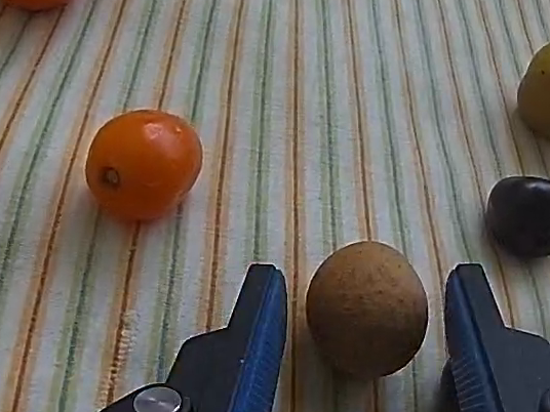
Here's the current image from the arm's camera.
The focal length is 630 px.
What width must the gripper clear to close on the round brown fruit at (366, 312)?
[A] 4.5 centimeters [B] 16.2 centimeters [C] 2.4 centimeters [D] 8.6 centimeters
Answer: C
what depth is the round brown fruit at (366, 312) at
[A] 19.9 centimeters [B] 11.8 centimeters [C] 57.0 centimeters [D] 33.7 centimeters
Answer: B
